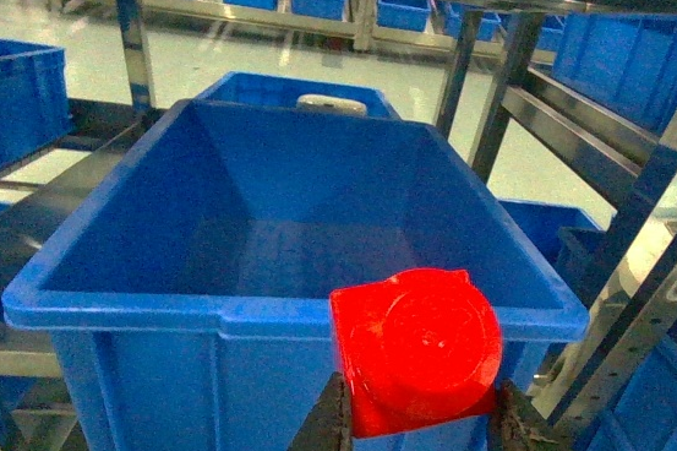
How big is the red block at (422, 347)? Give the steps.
Physical size: about 3.1 cm
Edge pixels: (338, 366), (501, 330)
Size in pixels = sqrt((501 - 338)^2 + (366 - 330)^2) = 167 px
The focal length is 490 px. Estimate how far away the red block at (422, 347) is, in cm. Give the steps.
Depth = focal length * physical size / size in pixels = 490 * 3.1 / 167 = 9.1 cm
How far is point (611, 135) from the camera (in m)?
0.723
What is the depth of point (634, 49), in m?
0.822
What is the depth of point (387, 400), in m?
0.087
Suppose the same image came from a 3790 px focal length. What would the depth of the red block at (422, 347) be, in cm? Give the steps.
Depth = focal length * physical size / size in pixels = 3790 * 3.1 / 167 = 70.4 cm
